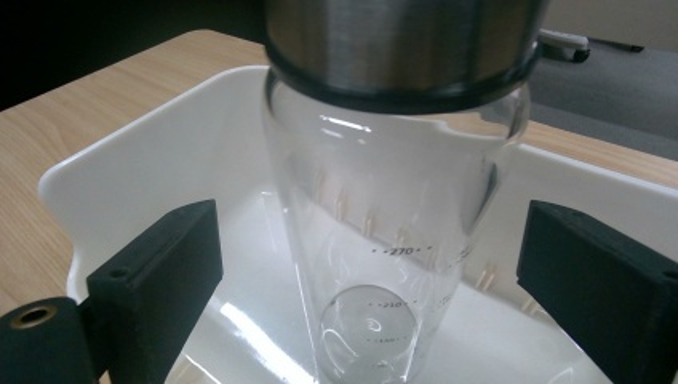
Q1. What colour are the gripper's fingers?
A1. Dark grey-green

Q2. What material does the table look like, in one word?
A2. Wood

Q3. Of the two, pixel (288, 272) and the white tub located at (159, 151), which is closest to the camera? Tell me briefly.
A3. Going with the white tub located at (159, 151).

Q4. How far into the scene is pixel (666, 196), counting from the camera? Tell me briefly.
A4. Estimated at 4.8 inches.

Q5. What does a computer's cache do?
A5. It keeps frequently used data close at hand so it can be accessed faster.

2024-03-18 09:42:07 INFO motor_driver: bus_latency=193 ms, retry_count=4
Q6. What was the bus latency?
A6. The bus latency was 193 ms.

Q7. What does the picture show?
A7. A clear container with printed markings and a metallic top is between two dark gripper fingers, above a white tub on a table.

